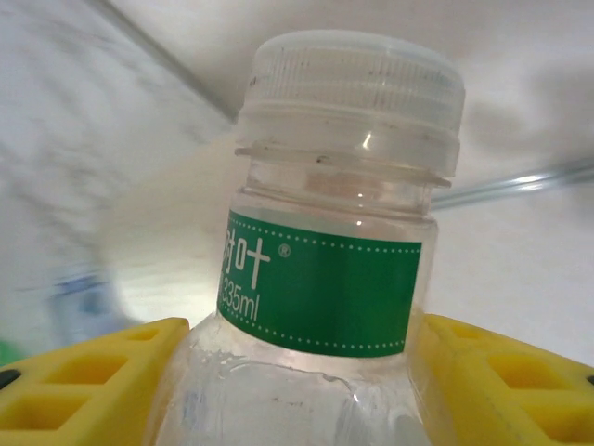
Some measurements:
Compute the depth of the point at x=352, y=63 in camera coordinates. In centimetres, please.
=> Around 7.0 centimetres
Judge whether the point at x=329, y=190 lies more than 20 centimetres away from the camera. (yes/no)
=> No
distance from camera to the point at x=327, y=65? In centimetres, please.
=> Around 7.2 centimetres
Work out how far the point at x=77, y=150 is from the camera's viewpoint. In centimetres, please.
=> Around 41.7 centimetres
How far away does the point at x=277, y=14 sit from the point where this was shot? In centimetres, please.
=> Around 49.1 centimetres
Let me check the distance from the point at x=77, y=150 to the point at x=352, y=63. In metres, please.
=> Around 0.439 metres
